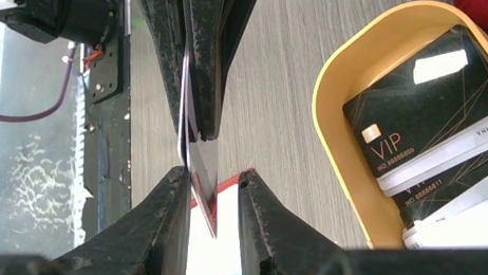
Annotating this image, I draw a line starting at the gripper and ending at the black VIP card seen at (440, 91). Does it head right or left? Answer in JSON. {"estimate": "right"}
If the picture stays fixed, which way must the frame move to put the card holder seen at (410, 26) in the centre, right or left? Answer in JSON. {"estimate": "right"}
